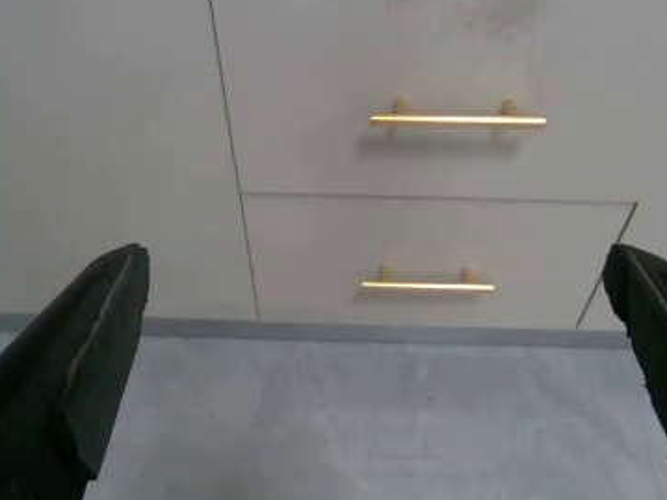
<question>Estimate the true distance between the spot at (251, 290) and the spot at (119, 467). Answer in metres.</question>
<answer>~0.260 metres</answer>
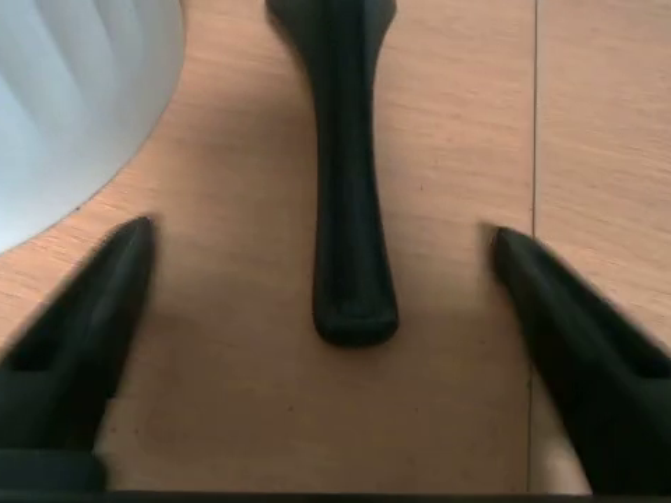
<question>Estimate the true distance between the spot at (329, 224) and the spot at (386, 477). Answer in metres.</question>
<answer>~0.062 metres</answer>
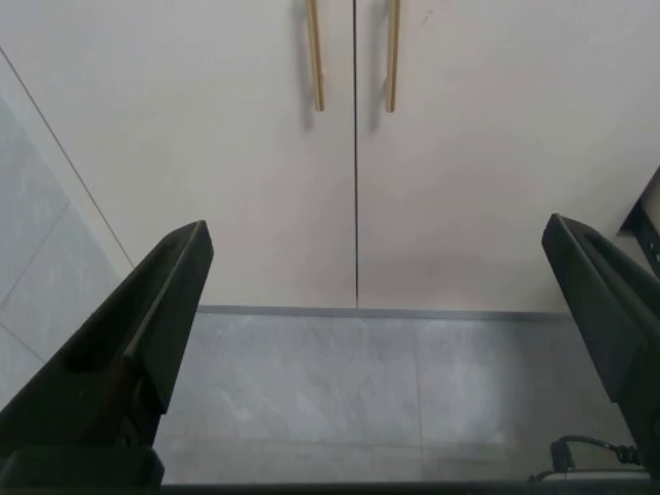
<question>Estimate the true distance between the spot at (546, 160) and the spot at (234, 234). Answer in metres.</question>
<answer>~0.455 metres</answer>
